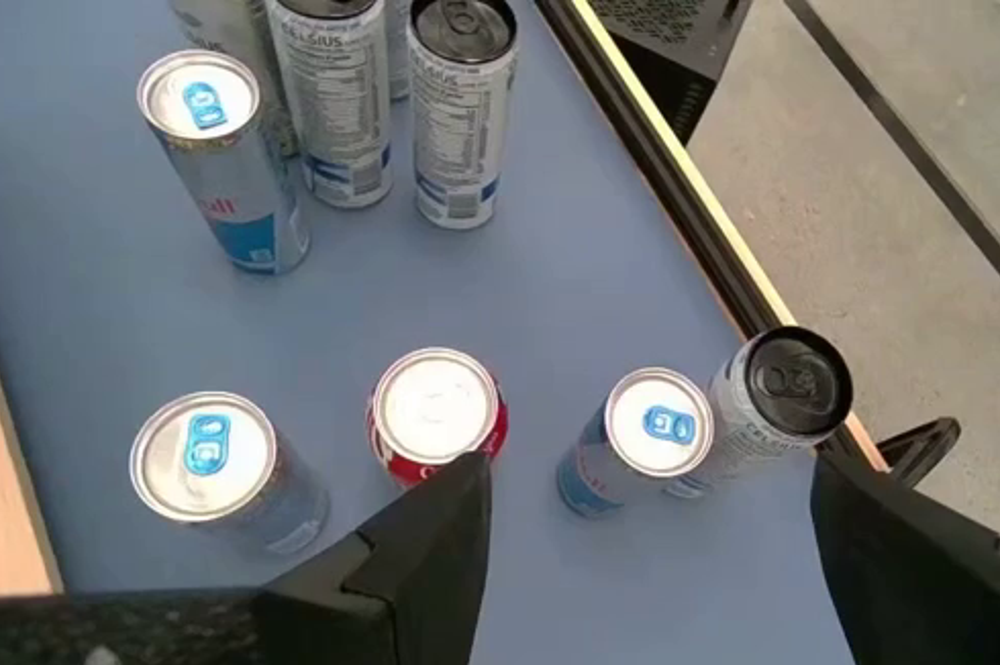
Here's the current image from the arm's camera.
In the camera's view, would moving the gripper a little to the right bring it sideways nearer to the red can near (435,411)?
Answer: no
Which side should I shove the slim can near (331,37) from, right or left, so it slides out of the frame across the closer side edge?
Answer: right
